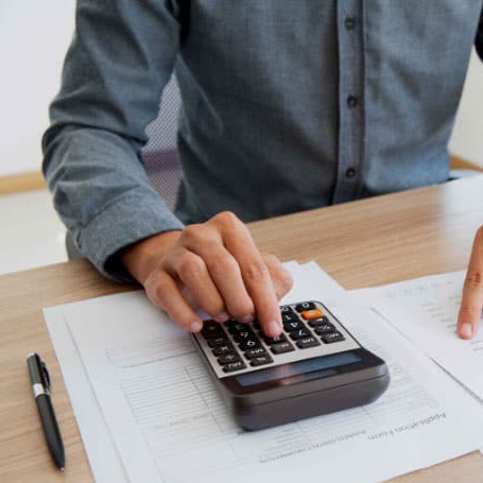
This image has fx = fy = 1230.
> Length of the calculator keypad located at (273,350)?
115 mm
> how wide the black pen located at (46,407) is?
10 mm
> please estimate depth for the calculator keypad located at (273,350)
956 mm
> How far from the black pen located at (46,407) is the calculator located at (289,366)?
183 mm
